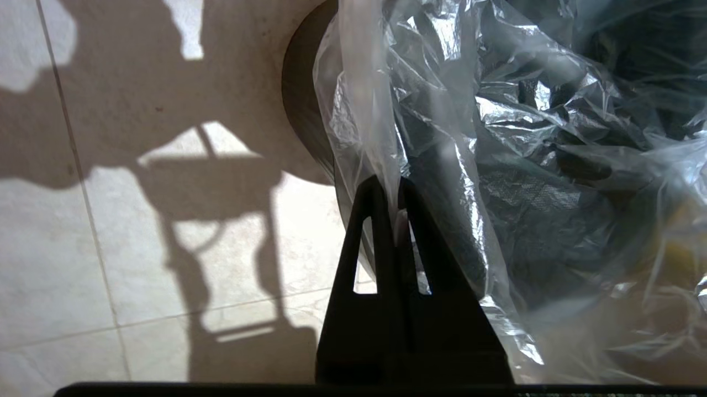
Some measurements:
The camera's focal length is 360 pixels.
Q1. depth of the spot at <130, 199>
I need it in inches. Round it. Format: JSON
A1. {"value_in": 15}

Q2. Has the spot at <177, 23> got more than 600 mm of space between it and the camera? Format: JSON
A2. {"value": false}

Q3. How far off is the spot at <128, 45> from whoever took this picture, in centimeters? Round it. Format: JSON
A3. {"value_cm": 33}

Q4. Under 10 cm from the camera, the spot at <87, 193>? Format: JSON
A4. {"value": false}

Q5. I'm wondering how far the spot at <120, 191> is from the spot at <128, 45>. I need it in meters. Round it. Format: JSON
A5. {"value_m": 0.14}

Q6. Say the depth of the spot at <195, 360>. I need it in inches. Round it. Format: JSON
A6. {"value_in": 19}

